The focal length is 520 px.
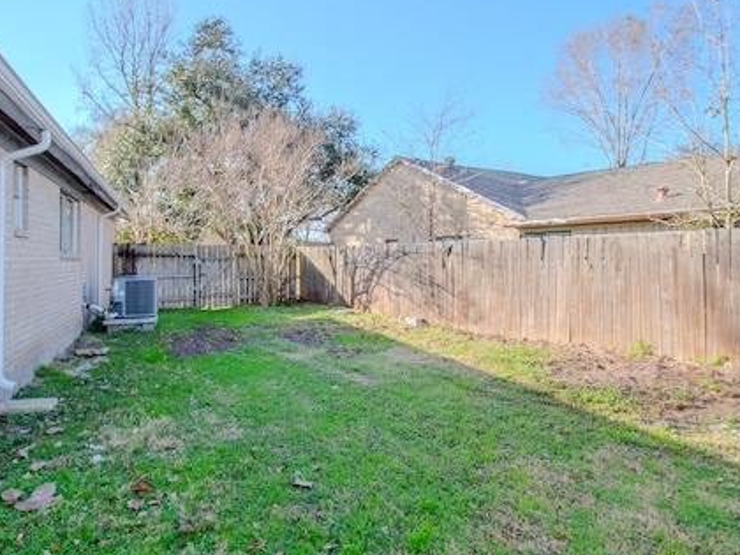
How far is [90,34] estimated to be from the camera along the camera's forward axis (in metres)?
17.4

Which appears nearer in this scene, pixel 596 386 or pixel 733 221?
pixel 596 386

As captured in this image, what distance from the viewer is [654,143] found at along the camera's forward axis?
28.3ft

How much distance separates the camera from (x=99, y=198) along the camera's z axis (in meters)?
9.50

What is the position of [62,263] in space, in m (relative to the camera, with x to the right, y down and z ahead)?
(-4.45, -0.21, 7.37)

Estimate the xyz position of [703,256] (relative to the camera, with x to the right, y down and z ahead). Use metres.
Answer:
(4.14, -0.27, 6.62)

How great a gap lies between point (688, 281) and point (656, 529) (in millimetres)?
4962

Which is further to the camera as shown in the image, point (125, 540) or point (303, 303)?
point (303, 303)

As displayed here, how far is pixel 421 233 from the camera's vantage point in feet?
53.7

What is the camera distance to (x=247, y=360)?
701 centimetres

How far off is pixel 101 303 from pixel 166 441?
8190 millimetres

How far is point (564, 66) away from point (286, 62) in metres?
10.6

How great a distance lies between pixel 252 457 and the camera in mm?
3605

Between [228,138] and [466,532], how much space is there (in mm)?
13702

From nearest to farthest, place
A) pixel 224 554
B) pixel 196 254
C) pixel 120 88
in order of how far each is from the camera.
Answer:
pixel 224 554
pixel 196 254
pixel 120 88

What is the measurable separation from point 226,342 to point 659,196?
34.6ft

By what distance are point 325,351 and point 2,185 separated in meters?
4.58

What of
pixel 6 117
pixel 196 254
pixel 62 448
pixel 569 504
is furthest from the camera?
pixel 196 254

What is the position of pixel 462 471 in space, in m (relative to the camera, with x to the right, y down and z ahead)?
(0.60, 1.26, 3.44)

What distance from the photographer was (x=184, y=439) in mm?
3913

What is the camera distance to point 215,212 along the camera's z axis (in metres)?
15.5

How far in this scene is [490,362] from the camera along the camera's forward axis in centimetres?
705
